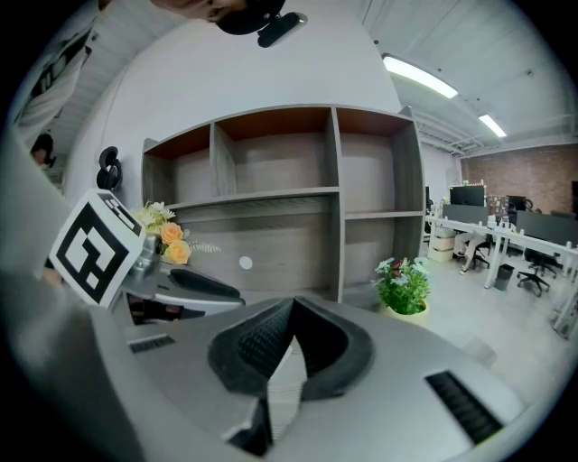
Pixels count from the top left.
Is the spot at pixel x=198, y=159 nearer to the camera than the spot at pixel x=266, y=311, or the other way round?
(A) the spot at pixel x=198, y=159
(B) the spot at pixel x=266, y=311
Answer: B
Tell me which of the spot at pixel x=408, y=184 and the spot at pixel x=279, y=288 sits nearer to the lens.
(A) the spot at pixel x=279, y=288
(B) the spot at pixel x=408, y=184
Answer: B
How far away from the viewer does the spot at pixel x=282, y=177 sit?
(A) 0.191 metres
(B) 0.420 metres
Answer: B
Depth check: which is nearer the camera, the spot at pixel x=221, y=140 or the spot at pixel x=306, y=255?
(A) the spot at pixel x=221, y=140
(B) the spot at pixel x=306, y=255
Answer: A
